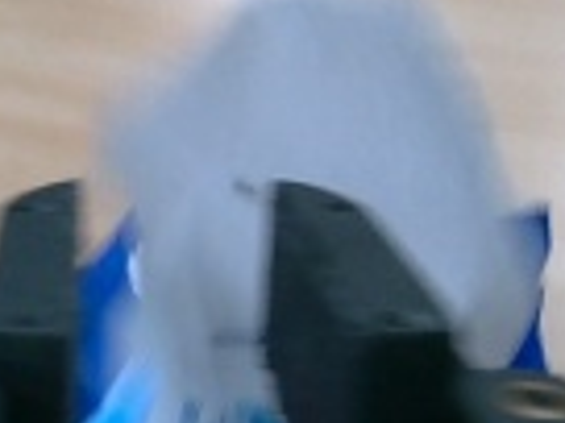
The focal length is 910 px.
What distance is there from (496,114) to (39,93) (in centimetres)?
18.5

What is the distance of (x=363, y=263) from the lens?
0.290 ft

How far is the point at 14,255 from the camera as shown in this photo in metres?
0.09

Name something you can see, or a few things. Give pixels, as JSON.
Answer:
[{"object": "white wipe", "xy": [326, 122]}]

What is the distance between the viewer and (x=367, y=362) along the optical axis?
0.08m

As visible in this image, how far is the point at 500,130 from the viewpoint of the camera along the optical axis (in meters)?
0.35

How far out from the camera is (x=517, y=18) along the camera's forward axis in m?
0.41

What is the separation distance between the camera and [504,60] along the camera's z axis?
0.39 m

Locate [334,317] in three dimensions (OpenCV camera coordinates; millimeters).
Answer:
(4, 9, 80)

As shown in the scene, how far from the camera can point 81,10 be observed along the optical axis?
1.428 feet

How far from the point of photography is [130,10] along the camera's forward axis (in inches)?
17.04

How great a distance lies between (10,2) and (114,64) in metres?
0.09

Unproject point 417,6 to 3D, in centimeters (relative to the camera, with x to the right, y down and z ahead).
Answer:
(5.8, -9.3, 42.4)
